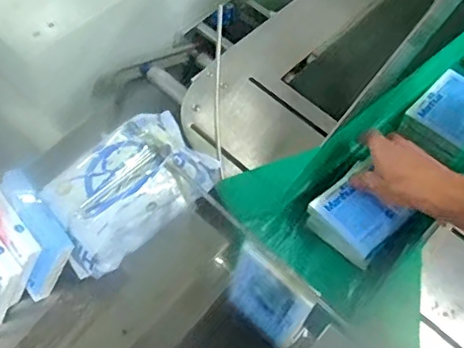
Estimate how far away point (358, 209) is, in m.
0.642
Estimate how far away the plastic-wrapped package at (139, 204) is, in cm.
61.0
